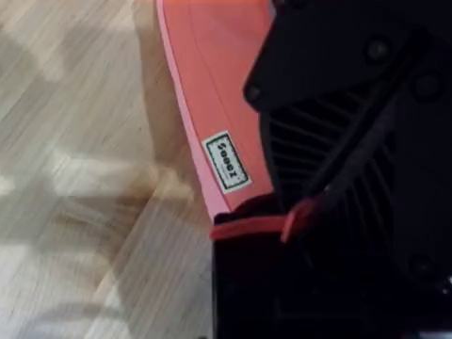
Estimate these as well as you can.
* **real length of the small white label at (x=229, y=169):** 3 centimetres
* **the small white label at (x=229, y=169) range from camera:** 18 centimetres
